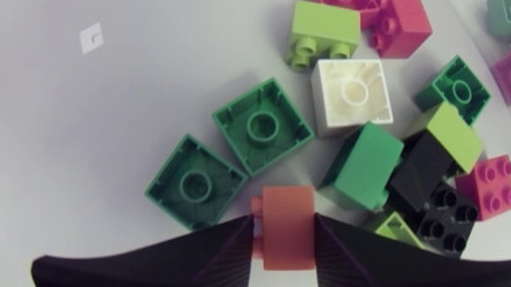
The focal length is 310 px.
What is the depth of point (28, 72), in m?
0.141
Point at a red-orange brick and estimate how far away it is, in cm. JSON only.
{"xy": [288, 224], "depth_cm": 10.6}
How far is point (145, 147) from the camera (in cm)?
14.1
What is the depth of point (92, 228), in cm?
12.8
